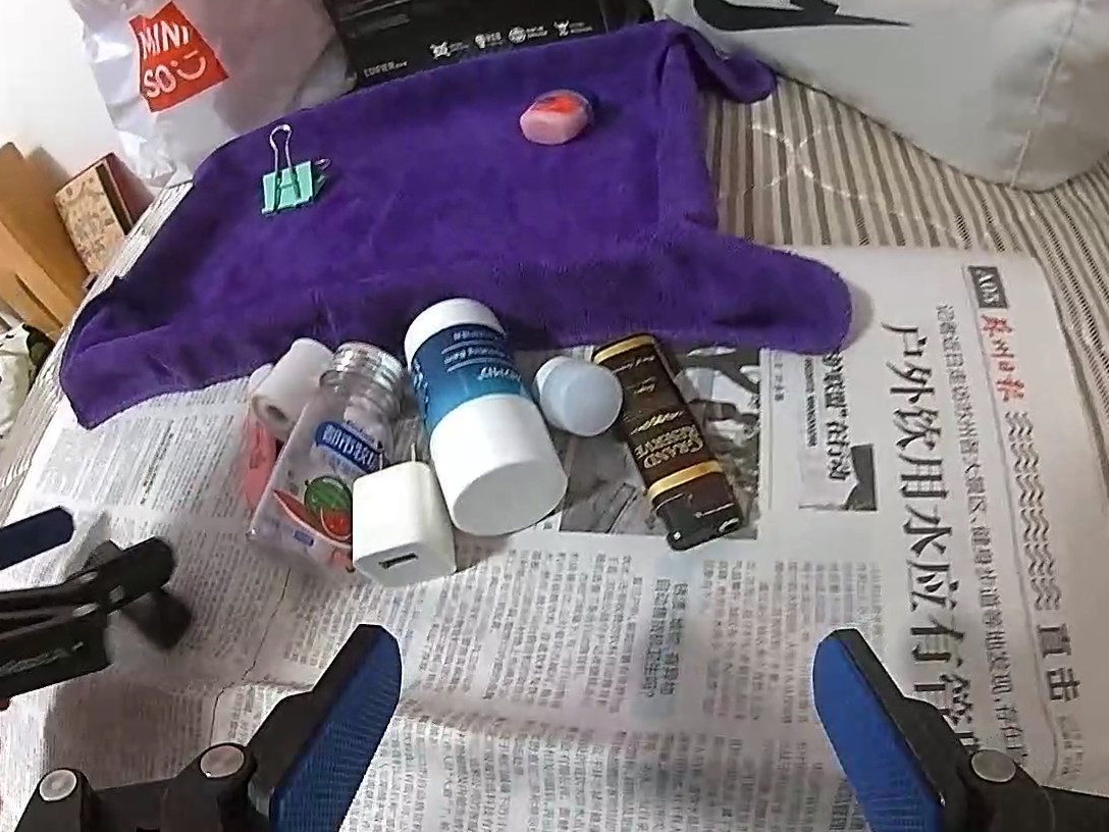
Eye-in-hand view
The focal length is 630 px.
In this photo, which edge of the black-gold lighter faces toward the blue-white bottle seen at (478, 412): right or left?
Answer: Left.
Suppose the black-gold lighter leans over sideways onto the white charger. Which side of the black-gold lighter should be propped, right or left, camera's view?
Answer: Left.
